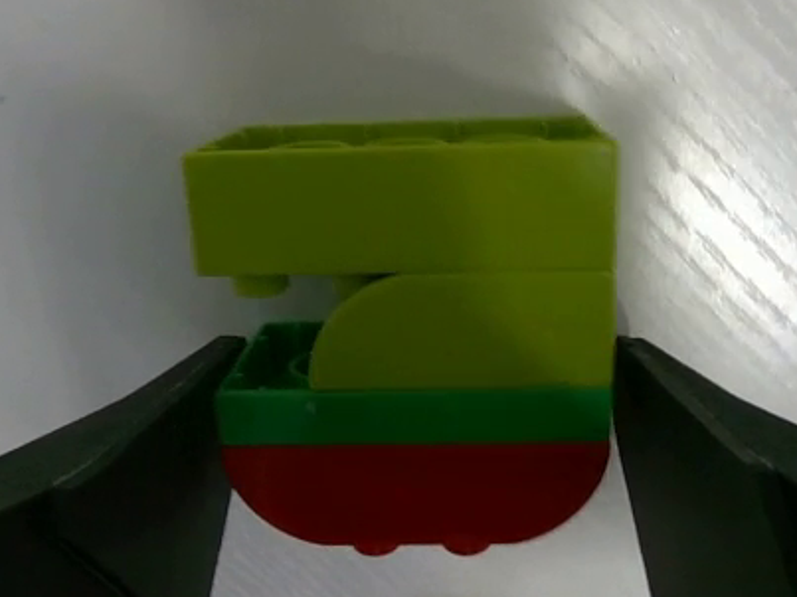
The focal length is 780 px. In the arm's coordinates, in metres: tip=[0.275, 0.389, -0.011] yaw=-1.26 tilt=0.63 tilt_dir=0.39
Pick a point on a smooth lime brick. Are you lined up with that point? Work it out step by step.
Smooth lime brick: at (463, 194)
Going straight down, the gripper lands at: (426, 357)
Gap right in the image ≈ 0.008 m
Gap up in the image ≈ 0.036 m
Image right, in the arm's axes = (cos(yaw), sin(yaw)) = (cos(-1.26), sin(-1.26)) = (0.306, -0.952)
Image up, in the arm's axes = (-sin(yaw), cos(yaw)) = (0.952, 0.306)
Move = gap right × image right + gap up × image up = 0.008 × (0.306, -0.952) + 0.036 × (0.952, 0.306) = (0.037, 0.003) m
Target = tip + move = (0.275, 0.389) + (0.037, 0.003) = (0.312, 0.392) m
Length of the move = √(0.037² + 0.003²) = 0.037 m
Lined up (within 0.02 m)? 0.037 ≥ 0.02, so no
